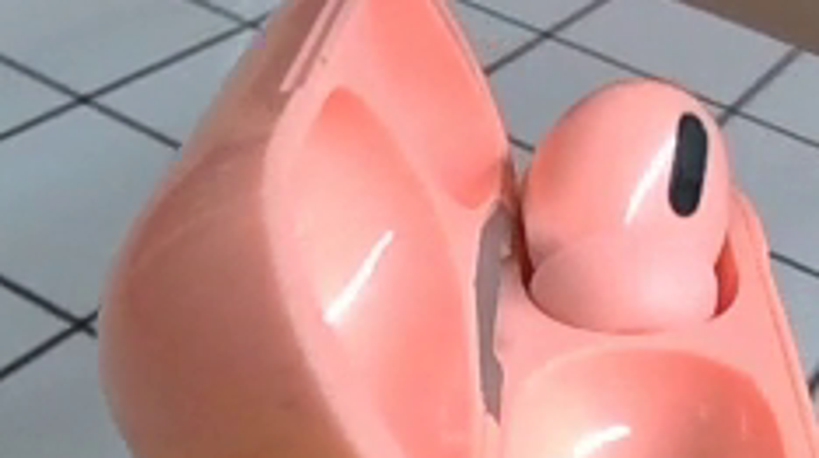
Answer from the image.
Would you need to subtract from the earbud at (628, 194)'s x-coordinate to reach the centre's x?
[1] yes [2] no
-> 1
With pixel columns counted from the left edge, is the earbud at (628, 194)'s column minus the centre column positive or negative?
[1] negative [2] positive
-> 2
